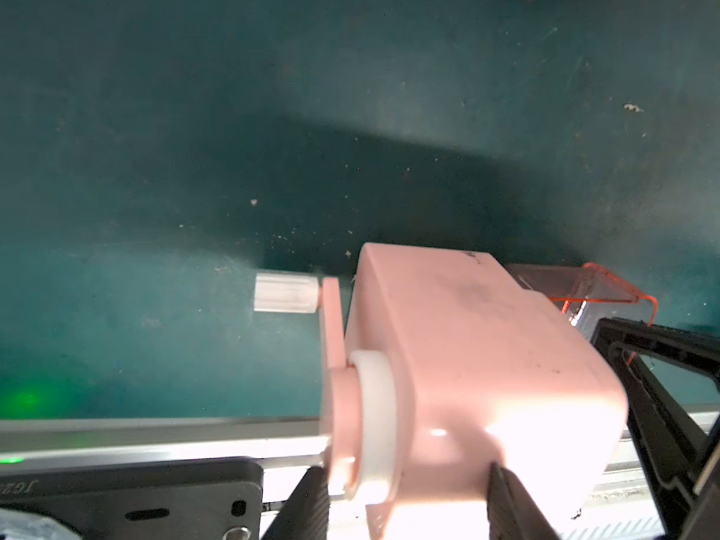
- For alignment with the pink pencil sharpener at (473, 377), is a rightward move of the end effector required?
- Yep.
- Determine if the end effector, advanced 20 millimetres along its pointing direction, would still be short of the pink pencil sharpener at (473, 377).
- Nope.
